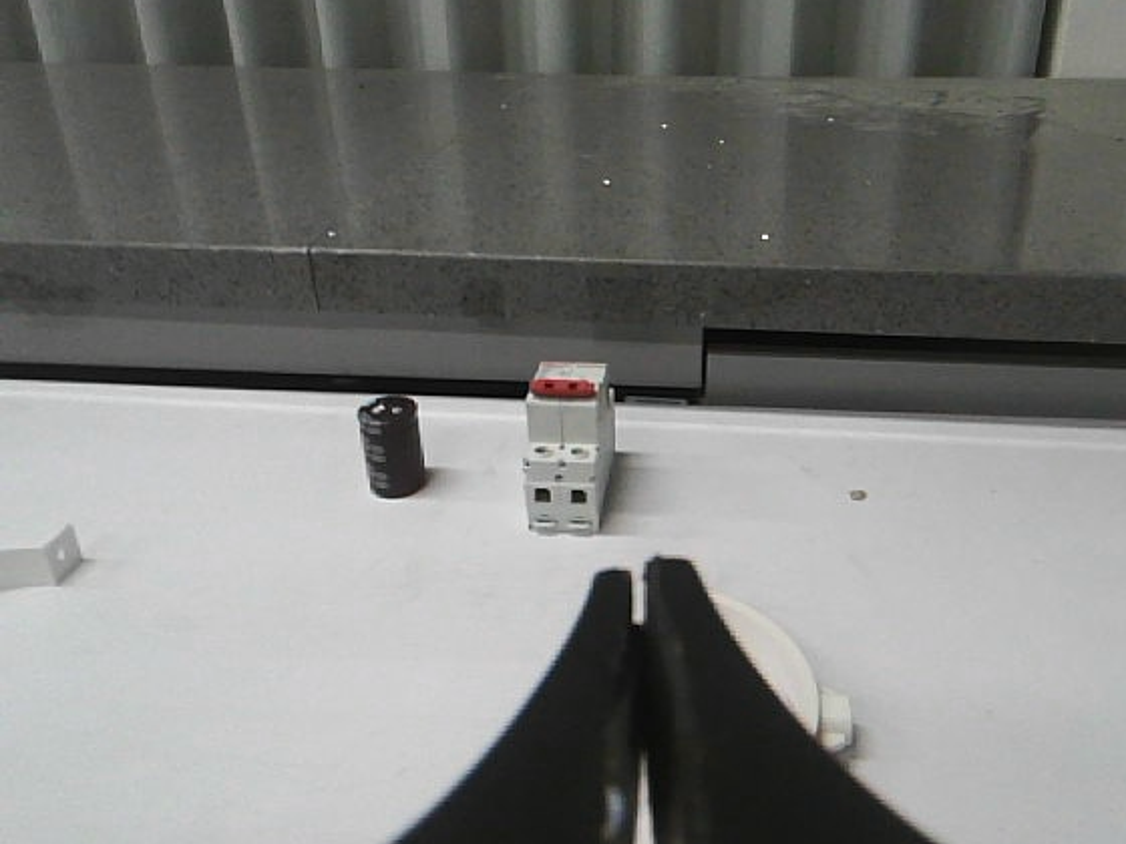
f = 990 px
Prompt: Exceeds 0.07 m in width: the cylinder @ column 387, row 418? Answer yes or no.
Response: No.

